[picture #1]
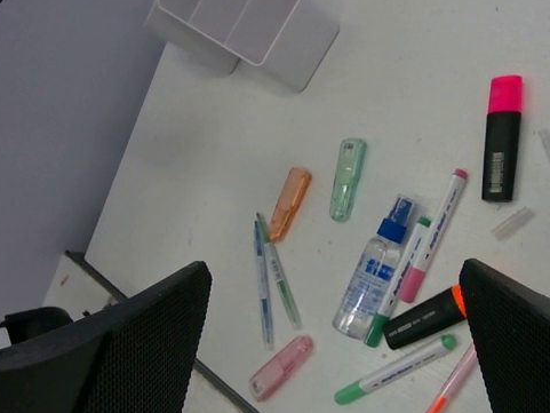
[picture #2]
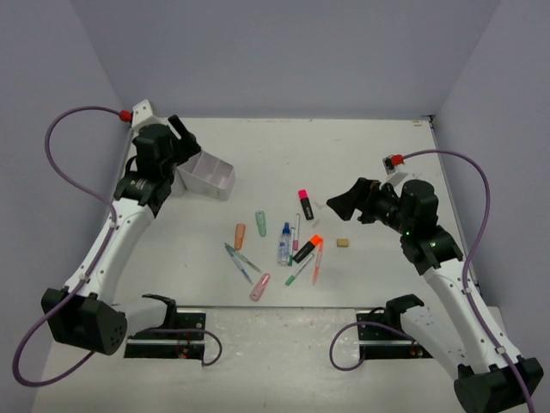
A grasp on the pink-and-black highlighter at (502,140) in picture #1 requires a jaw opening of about 1.0 inches.
